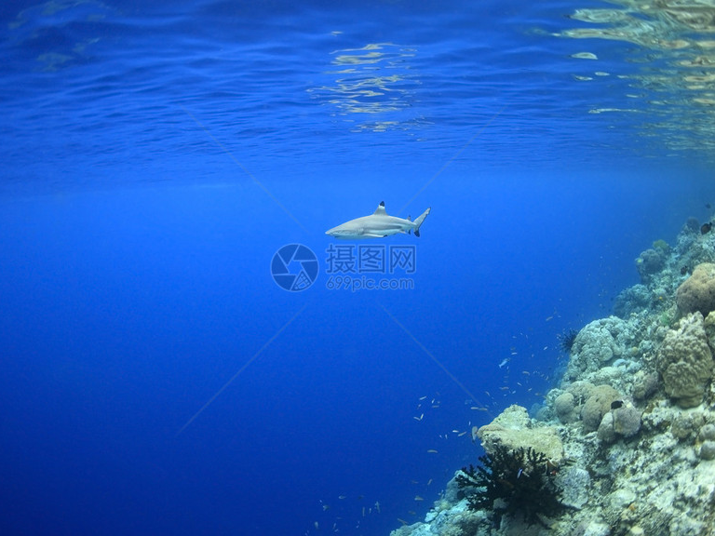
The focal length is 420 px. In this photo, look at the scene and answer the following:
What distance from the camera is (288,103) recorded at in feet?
54.2

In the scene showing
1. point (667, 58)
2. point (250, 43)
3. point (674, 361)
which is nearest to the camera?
point (674, 361)

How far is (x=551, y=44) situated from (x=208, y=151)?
21.6 metres

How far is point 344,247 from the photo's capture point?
14.5m

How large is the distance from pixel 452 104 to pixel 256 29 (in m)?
10.2

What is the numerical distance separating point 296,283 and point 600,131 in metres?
21.1

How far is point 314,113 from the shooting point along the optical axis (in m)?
18.4

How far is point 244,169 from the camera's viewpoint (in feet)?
123

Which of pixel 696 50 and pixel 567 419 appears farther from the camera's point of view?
pixel 696 50

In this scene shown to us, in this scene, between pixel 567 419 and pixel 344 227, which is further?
pixel 344 227

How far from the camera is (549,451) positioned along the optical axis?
6.73 meters

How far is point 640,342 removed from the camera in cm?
1088

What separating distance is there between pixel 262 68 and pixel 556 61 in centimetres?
881

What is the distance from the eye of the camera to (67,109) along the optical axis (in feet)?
49.3

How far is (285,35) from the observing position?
33.7 feet

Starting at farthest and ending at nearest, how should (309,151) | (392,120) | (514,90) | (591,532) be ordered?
1. (309,151)
2. (392,120)
3. (514,90)
4. (591,532)

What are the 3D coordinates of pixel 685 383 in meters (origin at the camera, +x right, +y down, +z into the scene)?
(4.75, 1.68, 6.28)

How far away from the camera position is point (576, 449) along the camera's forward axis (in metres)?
7.15

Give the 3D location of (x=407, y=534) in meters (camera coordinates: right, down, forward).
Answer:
(1.42, 7.70, 12.23)

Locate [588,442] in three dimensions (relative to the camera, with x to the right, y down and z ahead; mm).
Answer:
(3842, 2906, 7164)

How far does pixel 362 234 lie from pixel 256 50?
5.61 meters

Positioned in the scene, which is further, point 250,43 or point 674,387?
point 250,43

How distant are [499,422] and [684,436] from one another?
3.42 meters
